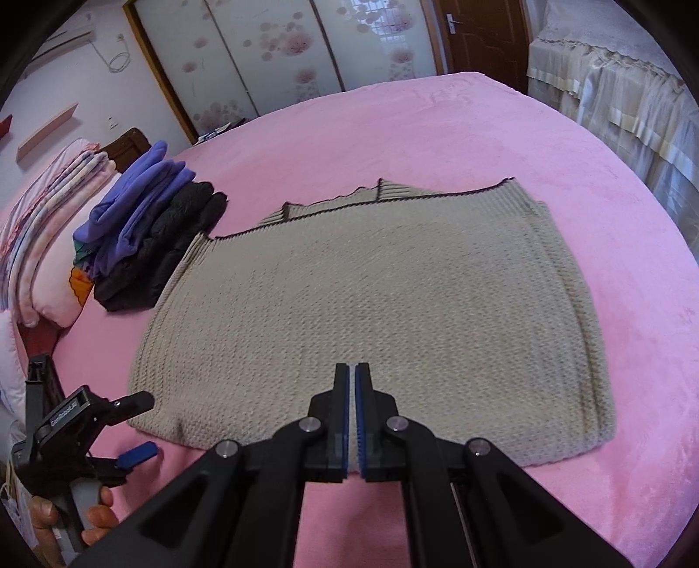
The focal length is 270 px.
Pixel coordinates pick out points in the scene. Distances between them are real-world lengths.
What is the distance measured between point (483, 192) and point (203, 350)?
380mm

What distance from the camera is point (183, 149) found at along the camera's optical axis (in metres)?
1.579

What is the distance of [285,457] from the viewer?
63 mm

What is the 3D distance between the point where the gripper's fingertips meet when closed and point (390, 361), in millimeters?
83

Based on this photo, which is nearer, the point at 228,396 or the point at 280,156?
the point at 228,396

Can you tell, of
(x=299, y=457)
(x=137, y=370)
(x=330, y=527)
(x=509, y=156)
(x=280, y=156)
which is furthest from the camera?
(x=280, y=156)

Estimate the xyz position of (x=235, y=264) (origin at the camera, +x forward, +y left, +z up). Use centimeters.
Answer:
(33.4, 15.4, 4.8)

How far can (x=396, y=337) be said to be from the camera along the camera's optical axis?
8.50 inches

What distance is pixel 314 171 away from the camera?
0.461 meters

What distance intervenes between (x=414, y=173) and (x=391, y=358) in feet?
0.957

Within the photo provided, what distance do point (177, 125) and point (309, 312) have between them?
2282 mm

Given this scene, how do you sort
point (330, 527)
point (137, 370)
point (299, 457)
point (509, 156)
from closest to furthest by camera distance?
point (299, 457)
point (330, 527)
point (137, 370)
point (509, 156)

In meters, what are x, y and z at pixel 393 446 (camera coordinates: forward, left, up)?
(0.072, -0.013, -0.045)

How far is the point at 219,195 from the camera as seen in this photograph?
1.554 ft

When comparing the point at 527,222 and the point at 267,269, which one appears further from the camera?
the point at 267,269

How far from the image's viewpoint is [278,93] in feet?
4.805

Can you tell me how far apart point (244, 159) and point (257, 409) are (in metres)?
0.735

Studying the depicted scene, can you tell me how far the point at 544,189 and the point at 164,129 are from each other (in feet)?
7.544

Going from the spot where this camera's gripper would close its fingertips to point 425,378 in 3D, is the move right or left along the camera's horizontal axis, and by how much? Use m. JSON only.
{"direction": "right", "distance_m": 0.056}

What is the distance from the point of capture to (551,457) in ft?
0.404

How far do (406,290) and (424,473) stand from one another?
7.53 inches

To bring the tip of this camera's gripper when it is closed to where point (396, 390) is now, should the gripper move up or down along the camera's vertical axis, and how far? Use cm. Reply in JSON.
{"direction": "down", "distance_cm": 3.1}

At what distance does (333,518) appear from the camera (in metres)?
0.144

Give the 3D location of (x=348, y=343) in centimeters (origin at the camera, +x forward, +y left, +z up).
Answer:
(22.4, 0.1, -3.7)

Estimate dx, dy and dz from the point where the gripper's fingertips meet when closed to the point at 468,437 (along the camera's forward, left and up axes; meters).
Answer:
(0.025, -0.081, -0.058)

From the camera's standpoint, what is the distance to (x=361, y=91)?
35.20 inches

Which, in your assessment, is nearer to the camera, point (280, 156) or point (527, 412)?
point (527, 412)
